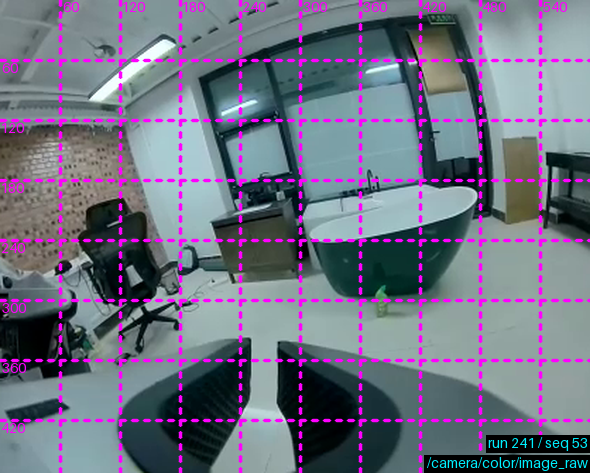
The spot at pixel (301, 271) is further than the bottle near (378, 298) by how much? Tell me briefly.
It's 0.89 m deeper.
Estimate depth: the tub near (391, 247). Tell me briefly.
1.30 m from the camera.
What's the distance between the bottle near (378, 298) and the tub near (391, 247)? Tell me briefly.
Somewhere around 0.33 m.
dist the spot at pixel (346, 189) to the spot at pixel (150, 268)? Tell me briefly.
My estimate is 2.29 m.
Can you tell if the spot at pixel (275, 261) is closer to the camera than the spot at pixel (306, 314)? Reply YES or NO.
NO
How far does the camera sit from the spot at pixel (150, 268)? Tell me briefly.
The depth is 1.43 m.
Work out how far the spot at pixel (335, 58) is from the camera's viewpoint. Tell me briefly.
It's about 2.10 m away.
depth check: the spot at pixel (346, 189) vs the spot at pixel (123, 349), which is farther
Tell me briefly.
It would be the spot at pixel (346, 189).
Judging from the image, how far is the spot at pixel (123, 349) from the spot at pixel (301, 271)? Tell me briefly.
It's about 1.83 m.
